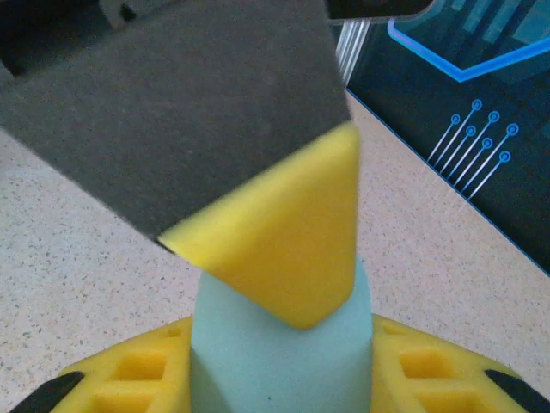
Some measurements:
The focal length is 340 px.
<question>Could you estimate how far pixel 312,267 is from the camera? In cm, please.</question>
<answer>6.2 centimeters</answer>
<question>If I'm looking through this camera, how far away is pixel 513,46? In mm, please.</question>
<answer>505 millimeters</answer>
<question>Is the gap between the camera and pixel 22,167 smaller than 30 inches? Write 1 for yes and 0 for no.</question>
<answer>1</answer>
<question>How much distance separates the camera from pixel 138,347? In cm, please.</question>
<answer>7.2 centimeters</answer>
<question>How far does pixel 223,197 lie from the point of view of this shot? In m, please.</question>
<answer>0.052 meters</answer>
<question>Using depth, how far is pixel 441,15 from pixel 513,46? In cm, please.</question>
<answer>15.0 centimeters</answer>
